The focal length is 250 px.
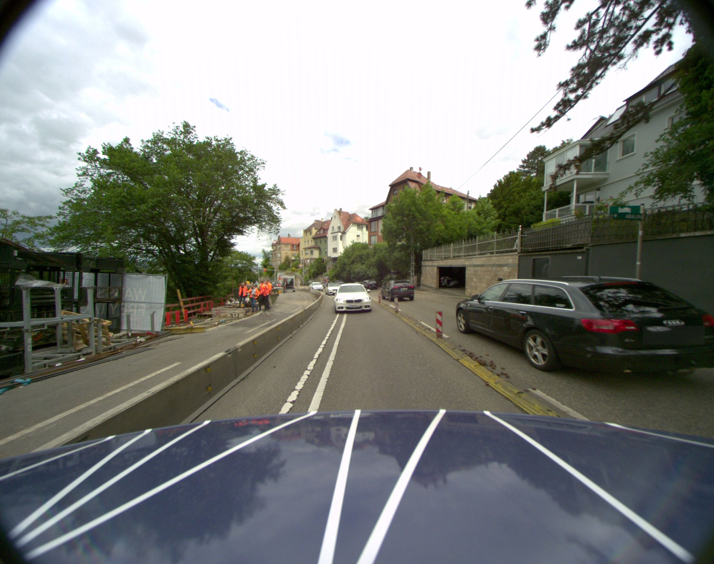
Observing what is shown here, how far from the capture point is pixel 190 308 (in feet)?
57.2

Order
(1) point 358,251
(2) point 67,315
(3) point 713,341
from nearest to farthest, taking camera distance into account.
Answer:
(3) point 713,341 → (2) point 67,315 → (1) point 358,251

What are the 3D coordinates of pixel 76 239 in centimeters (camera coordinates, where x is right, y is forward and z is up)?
(-1732, 1538, 278)

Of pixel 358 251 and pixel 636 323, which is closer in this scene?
pixel 636 323

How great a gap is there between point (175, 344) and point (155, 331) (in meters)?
1.06

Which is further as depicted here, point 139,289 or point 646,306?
point 139,289

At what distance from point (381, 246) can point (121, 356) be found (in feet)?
130

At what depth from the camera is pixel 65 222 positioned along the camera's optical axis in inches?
540

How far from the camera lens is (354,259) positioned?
170 ft

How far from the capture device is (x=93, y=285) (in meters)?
7.72

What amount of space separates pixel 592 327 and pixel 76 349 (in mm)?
10387

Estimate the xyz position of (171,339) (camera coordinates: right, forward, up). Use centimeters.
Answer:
(-600, 803, -175)

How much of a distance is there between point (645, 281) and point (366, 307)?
31.6ft

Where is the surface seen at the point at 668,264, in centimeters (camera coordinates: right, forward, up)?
(682, 551, 45)

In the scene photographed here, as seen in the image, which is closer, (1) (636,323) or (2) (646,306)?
(1) (636,323)

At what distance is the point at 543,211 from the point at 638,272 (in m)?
27.0

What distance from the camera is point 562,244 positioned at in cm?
983

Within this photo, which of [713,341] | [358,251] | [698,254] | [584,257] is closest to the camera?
[713,341]

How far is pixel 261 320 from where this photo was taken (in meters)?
11.7

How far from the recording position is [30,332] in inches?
187

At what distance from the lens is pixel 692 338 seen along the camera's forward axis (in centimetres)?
254

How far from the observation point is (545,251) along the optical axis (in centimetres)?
1086

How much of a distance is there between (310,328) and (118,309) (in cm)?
598
